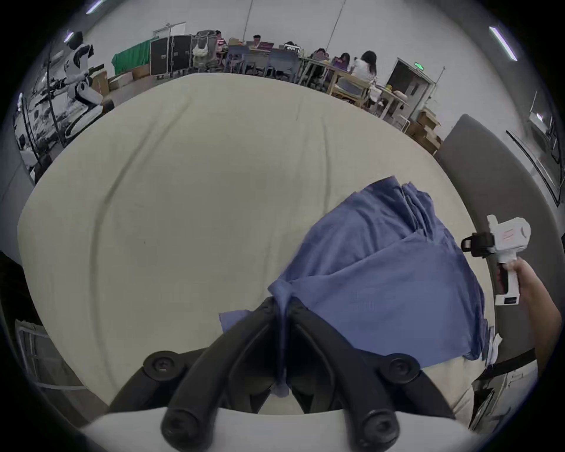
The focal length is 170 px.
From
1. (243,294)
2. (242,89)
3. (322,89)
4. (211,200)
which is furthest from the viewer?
(322,89)

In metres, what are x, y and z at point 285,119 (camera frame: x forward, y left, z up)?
(0.438, -0.008, 0.324)

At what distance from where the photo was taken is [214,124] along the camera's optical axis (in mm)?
352

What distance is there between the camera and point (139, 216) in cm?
19.4

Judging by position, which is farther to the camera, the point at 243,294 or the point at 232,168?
the point at 232,168

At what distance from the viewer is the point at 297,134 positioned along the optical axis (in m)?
0.395

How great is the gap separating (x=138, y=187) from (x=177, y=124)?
9.16 inches

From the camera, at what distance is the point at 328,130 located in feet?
1.517

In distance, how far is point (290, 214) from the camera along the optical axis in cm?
25.4

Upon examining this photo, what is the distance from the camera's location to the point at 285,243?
228 mm

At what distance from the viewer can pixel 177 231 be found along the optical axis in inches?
7.84

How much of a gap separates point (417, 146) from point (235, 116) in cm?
117.1

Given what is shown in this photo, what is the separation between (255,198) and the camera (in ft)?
0.836

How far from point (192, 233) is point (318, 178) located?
24.2 cm

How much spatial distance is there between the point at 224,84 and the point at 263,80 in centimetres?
32.6

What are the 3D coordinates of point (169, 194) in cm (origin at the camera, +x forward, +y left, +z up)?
(22.4, 18.1, 5.2)

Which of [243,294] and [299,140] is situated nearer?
[243,294]

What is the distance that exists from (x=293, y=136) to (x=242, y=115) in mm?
168

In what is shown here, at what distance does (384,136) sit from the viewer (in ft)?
2.063

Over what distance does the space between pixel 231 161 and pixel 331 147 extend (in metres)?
0.264

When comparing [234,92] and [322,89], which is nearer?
[234,92]

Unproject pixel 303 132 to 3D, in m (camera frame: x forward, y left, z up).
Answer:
(0.409, -0.056, 0.259)

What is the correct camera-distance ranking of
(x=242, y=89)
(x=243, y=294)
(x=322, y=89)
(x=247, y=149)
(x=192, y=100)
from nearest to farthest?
(x=243, y=294) → (x=247, y=149) → (x=192, y=100) → (x=242, y=89) → (x=322, y=89)
